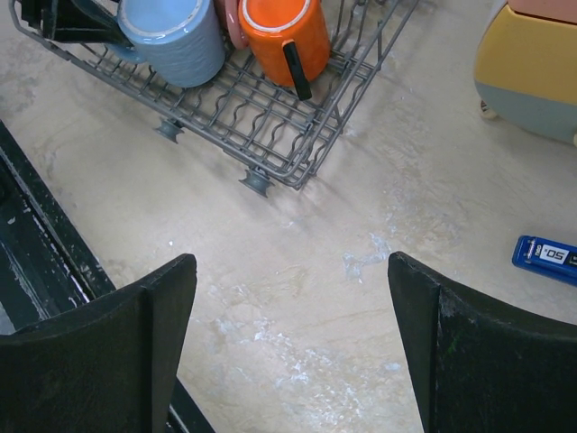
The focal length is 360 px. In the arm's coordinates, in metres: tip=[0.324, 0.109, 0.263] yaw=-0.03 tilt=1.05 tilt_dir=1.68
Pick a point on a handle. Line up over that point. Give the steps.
Handle: at (291, 53)
Going straight down, the gripper lands at: (348, 267)
Error right in the picture ≈ -0.042 m
Error up in the picture ≈ 0.208 m
Picture right, in the arm's axes = (cos(yaw), sin(yaw)) = (cos(-0.03), sin(-0.03)) = (1.000, -0.030)
Picture up, in the arm's axes = (-sin(yaw), cos(yaw)) = (0.030, 1.000)
Move = error right × picture right + error up × picture up = -0.042 × (1.000, -0.030) + 0.208 × (0.030, 1.000) = (-0.036, 0.209) m
New position = tip + move = (0.324, 0.109) + (-0.036, 0.209) = (0.288, 0.318) m
Distance to move = √((-0.036)² + 0.209²) = 0.212 m
Lined up already (within 0.02 m)? 0.212 ≥ 0.02, so no
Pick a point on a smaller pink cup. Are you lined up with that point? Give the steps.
Smaller pink cup: at (231, 15)
Going straight down, the gripper lands at: (348, 267)
Error right in the picture ≈ -0.110 m
Error up in the picture ≈ 0.267 m
Picture right, in the arm's axes = (cos(yaw), sin(yaw)) = (cos(-0.03), sin(-0.03)) = (1.000, -0.030)
Picture up, in the arm's axes = (-sin(yaw), cos(yaw)) = (0.030, 1.000)
Move = error right × picture right + error up × picture up = -0.110 × (1.000, -0.030) + 0.267 × (0.030, 1.000) = (-0.102, 0.270) m
New position = tip + move = (0.324, 0.109) + (-0.102, 0.270) = (0.222, 0.379) m
Distance to move = √((-0.102)² + 0.270²) = 0.289 m
Lined up (within 0.02 m)? 0.289 ≥ 0.02, so no
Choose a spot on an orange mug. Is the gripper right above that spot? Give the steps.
Orange mug: at (285, 31)
Going straight down, the gripper lands at: (348, 267)
Error right in the picture ≈ -0.045 m
Error up in the picture ≈ 0.225 m
Picture right, in the arm's axes = (cos(yaw), sin(yaw)) = (cos(-0.03), sin(-0.03)) = (1.000, -0.030)
Picture up, in the arm's axes = (-sin(yaw), cos(yaw)) = (0.030, 1.000)
Move = error right × picture right + error up × picture up = -0.045 × (1.000, -0.030) + 0.225 × (0.030, 1.000) = (-0.038, 0.226) m
New position = tip + move = (0.324, 0.109) + (-0.038, 0.226) = (0.286, 0.335) m
Distance to move = √((-0.038)² + 0.226²) = 0.229 m
Lined up (within 0.02 m)? 0.229 ≥ 0.02, so no
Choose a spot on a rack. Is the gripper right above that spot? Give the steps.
Rack: at (283, 135)
Going straight down, the gripper lands at: (348, 267)
Error right in the picture ≈ -0.074 m
Error up in the picture ≈ 0.158 m
Picture right, in the arm's axes = (cos(yaw), sin(yaw)) = (cos(-0.03), sin(-0.03)) = (1.000, -0.030)
Picture up, in the arm's axes = (-sin(yaw), cos(yaw)) = (0.030, 1.000)
Move = error right × picture right + error up × picture up = -0.074 × (1.000, -0.030) + 0.158 × (0.030, 1.000) = (-0.069, 0.160) m
New position = tip + move = (0.324, 0.109) + (-0.069, 0.160) = (0.255, 0.269) m
Distance to move = √((-0.069)² + 0.160²) = 0.174 m
Lined up (within 0.02 m)? 0.174 ≥ 0.02, so no
